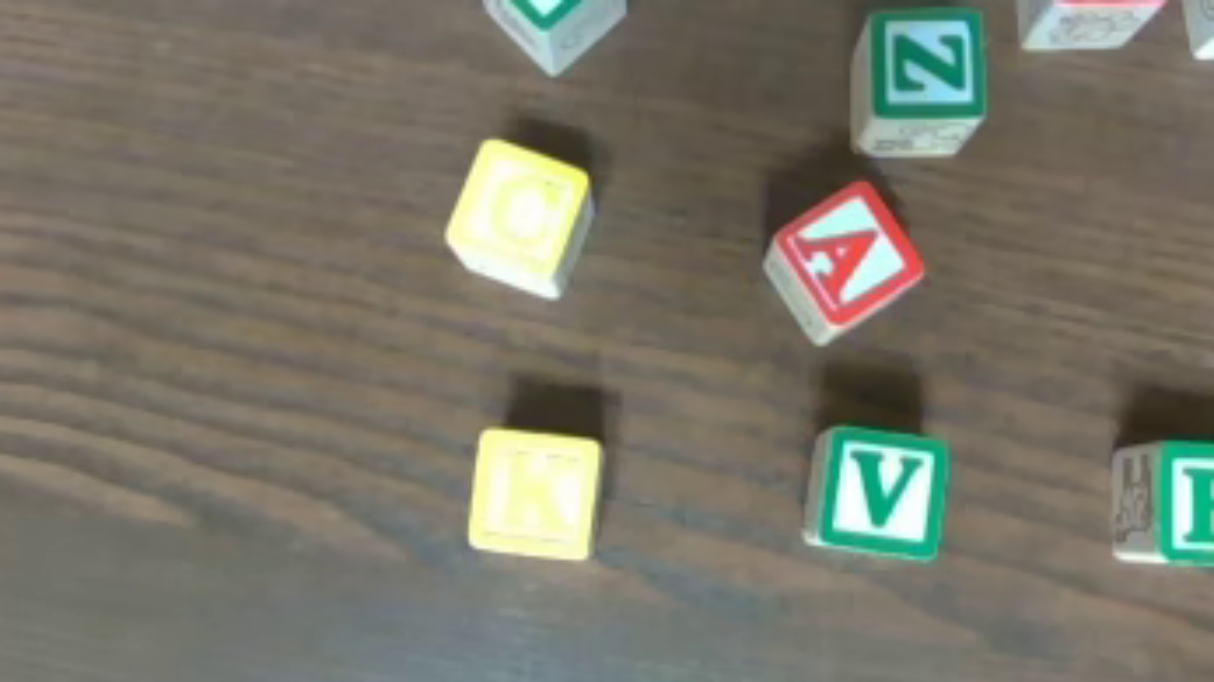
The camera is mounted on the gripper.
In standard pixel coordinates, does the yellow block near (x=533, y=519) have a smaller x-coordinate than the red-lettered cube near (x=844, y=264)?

yes

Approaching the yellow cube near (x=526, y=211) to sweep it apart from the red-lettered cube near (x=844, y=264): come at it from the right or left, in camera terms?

right

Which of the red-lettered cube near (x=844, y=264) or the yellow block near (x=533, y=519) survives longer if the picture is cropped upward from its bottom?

the red-lettered cube

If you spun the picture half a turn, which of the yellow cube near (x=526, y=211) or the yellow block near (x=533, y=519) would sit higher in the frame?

the yellow block

